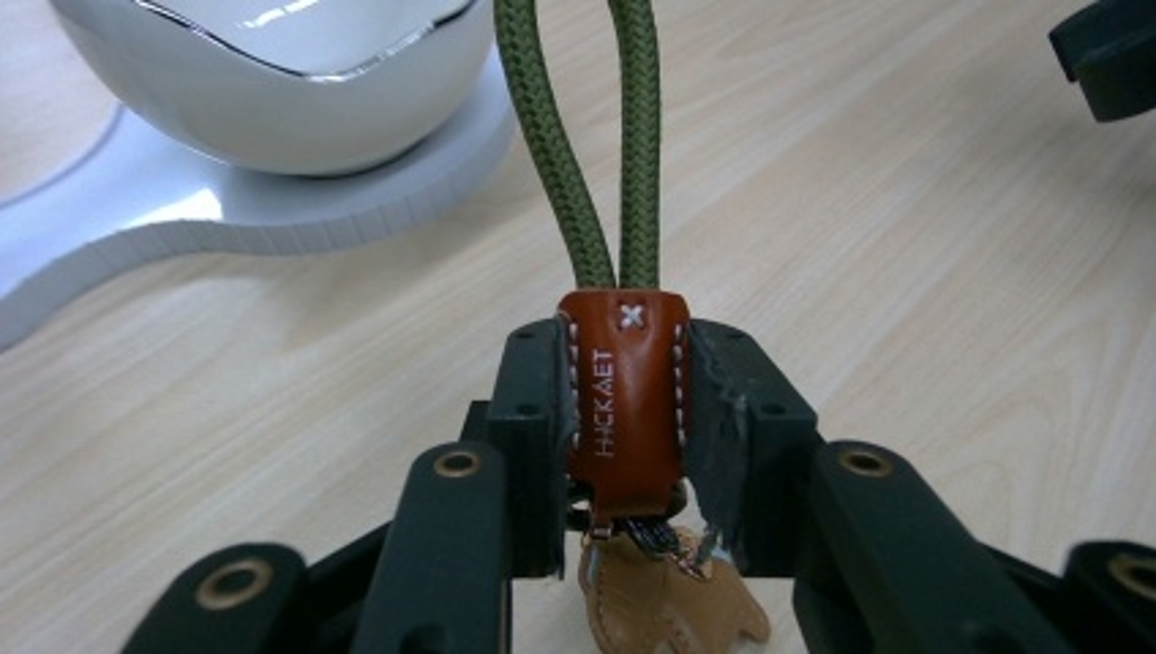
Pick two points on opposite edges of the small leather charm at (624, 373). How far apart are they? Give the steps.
Real span ≈ 3.5 cm
Endpoints: (624, 290), (624, 516)
Span in pixels = 516 - 290 = 226 px
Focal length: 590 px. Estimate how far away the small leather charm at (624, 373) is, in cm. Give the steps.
Distance = focal length * real span / span in pixels = 590 * 3.5 / 226 = 9.1 cm
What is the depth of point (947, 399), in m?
0.185
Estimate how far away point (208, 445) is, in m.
0.176
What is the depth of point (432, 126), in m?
0.215
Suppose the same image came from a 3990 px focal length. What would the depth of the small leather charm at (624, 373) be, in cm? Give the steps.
Distance = focal length * real span / span in pixels = 3990 * 3.5 / 226 = 61.8 cm
